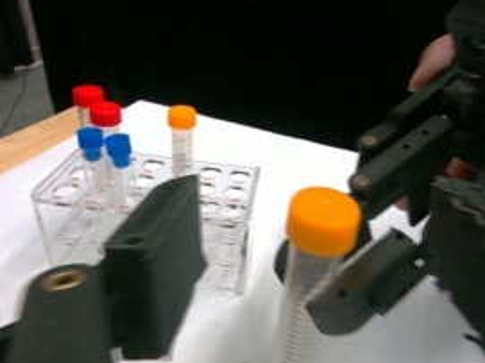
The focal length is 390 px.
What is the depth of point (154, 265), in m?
0.074
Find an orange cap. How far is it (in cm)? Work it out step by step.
Pixel: (324, 211)
Edge pixels: (288, 215), (358, 228)
Size in the image = √((358 − 288)² + (228 − 215)²) = 71 px
Actual size ≈ 2.0 cm
Depth = focal length × actual size ÷ size in the image = 390 × 2.0 ÷ 71 = 11.0 cm
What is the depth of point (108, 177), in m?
0.287
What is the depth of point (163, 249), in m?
0.077
